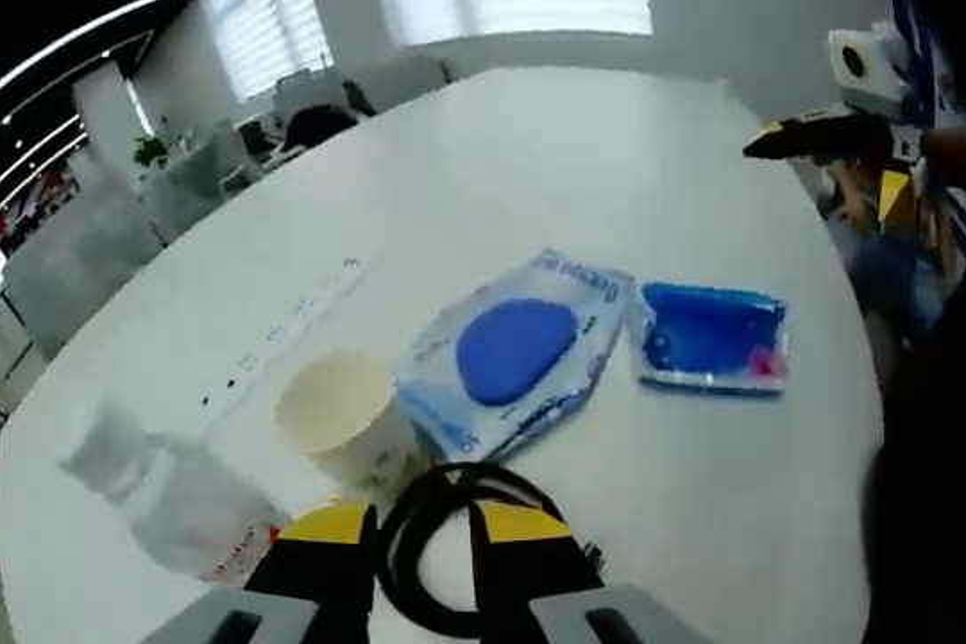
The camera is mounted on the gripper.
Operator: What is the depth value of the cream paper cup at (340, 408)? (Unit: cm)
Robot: around 19.7 cm
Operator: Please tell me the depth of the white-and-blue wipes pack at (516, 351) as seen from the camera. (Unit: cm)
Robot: around 28.4 cm
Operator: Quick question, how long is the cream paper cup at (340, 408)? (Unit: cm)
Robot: around 9.2 cm
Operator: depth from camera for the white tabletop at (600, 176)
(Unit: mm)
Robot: around 493 mm
